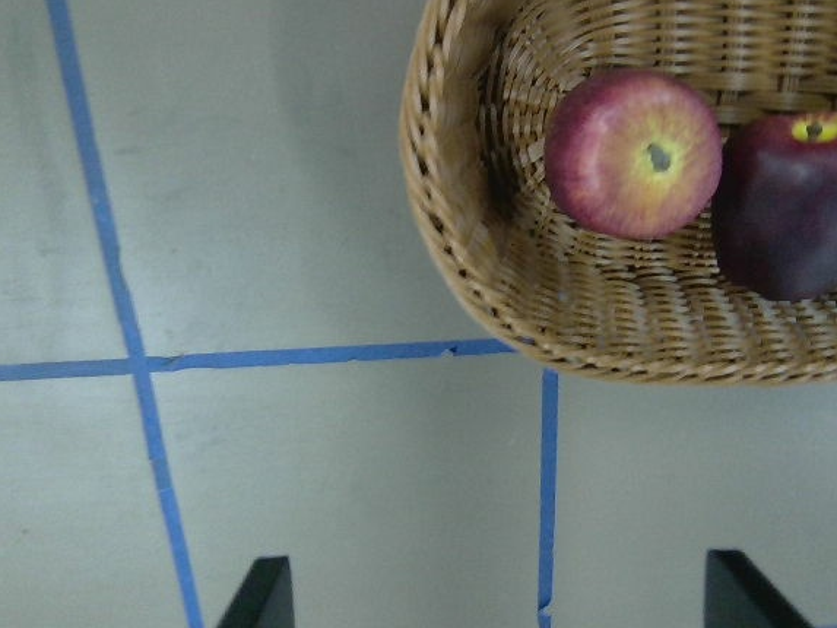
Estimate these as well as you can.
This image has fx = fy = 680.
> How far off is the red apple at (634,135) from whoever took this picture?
The red apple at (634,135) sits about 277 mm away.
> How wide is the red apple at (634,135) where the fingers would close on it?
About 73 mm, judging by the image.
